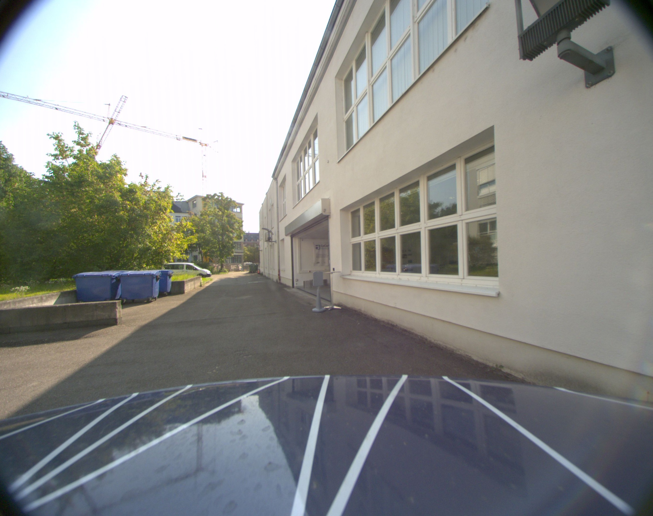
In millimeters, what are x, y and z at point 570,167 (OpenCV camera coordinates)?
(2300, -875, 2169)

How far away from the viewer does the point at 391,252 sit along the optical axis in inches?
352

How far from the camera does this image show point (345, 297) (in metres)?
6.99

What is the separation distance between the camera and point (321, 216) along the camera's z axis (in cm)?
786

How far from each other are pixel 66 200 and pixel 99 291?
29.5 feet

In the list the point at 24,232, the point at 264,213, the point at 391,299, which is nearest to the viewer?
the point at 391,299

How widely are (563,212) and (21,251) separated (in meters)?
18.3

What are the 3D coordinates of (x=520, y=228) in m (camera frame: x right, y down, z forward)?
(2.16, -0.35, 2.57)

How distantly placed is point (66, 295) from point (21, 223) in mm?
6412

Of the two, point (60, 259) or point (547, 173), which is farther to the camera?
point (60, 259)

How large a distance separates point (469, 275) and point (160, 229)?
55.5 feet

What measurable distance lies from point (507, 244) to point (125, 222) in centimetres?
1595

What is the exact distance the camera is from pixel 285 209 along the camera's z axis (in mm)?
17096

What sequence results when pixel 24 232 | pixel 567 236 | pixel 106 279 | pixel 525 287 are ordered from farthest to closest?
pixel 24 232
pixel 106 279
pixel 525 287
pixel 567 236

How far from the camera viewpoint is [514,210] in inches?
103

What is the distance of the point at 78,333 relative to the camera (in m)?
5.22

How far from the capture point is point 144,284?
9446 millimetres

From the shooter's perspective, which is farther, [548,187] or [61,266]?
[61,266]

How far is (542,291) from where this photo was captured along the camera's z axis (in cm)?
239

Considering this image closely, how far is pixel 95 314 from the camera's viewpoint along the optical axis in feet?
17.6

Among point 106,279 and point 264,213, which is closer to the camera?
point 106,279

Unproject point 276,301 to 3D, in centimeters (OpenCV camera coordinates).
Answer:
(-224, 182, 1007)

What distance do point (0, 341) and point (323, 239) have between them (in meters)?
12.0
